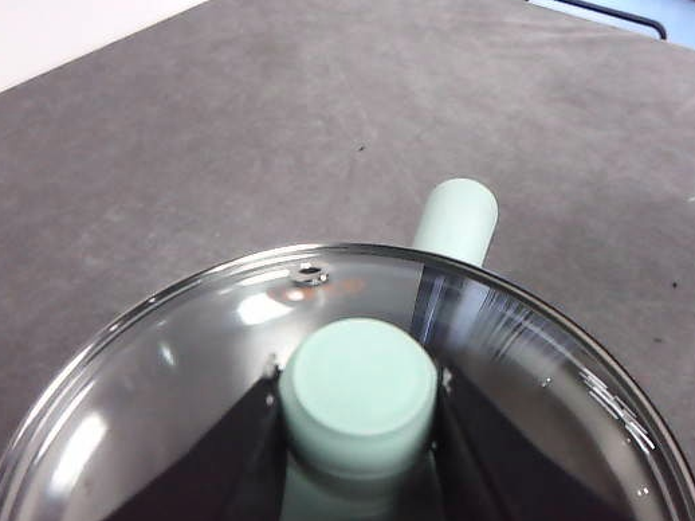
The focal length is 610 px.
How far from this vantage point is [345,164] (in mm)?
470

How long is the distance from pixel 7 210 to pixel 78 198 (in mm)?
45

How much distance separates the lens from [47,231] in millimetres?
405

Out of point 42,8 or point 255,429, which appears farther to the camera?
point 42,8

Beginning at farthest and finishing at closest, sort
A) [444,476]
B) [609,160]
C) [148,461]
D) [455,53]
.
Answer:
[455,53] → [609,160] → [148,461] → [444,476]

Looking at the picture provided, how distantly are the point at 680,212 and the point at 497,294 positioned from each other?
1.075ft

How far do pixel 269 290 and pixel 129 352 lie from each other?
0.04m

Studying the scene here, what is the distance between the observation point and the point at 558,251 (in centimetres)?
40.9

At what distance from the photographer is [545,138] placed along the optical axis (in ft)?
1.65

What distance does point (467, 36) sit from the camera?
0.63 m

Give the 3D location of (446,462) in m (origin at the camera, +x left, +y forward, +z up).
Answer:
(-0.016, 0.098, -0.032)

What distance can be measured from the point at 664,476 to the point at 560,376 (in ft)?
0.11

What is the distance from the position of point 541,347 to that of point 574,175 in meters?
0.33

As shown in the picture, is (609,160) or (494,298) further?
(609,160)

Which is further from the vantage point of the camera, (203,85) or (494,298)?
(203,85)

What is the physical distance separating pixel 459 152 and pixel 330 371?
0.40 metres

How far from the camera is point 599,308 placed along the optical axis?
1.232 ft

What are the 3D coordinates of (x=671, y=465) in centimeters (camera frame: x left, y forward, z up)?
(-7.9, 15.0, -5.0)

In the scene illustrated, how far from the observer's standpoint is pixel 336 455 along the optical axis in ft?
0.34

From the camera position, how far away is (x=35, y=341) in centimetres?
34.3

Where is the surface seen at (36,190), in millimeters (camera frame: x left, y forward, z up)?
(218, 434, 50)

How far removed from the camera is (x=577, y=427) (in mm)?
164

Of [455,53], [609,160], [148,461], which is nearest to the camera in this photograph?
[148,461]
